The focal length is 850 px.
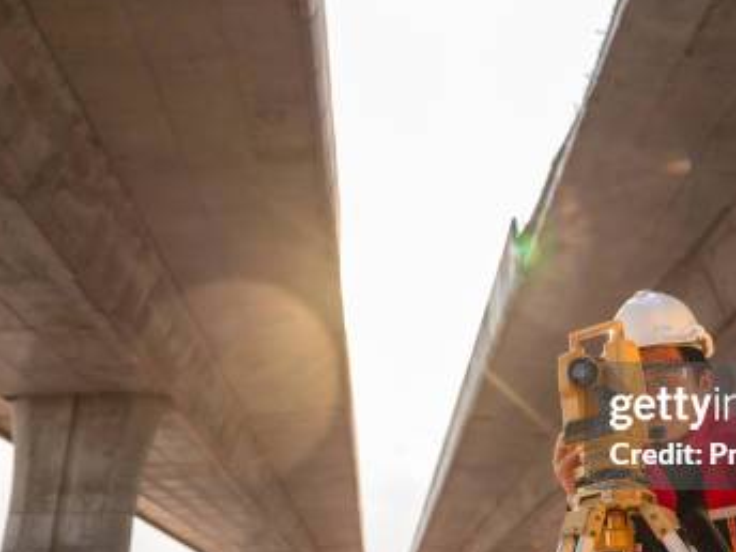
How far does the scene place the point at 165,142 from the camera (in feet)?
39.0

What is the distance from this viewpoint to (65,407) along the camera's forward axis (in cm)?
1833

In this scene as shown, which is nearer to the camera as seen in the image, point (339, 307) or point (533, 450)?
point (339, 307)

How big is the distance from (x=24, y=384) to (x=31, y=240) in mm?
7021

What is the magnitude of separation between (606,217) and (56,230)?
304 inches

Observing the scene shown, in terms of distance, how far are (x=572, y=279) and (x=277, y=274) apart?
5161 millimetres

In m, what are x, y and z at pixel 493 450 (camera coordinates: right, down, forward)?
(3.69, 5.13, 24.70)

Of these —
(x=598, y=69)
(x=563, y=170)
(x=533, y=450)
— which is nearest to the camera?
(x=598, y=69)

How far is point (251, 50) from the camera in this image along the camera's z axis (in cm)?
991

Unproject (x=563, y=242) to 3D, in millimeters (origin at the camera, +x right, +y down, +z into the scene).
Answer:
(3137, -531, 13361)

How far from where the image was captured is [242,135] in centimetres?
1155

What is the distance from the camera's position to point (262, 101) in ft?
35.3

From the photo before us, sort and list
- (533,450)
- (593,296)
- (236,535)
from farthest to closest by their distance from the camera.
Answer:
(236,535), (533,450), (593,296)

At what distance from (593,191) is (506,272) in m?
3.91

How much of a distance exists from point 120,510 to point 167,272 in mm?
5019

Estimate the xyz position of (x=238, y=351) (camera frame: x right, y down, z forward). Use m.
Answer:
(-2.82, 1.68, 19.25)

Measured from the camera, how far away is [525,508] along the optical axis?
29.8 m

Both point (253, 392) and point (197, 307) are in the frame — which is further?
point (253, 392)

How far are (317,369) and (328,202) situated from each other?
7.98m

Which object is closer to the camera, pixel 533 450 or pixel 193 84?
pixel 193 84

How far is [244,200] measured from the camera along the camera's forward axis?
514 inches

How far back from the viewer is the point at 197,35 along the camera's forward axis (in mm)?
9799

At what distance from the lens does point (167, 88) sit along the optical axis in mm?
10773
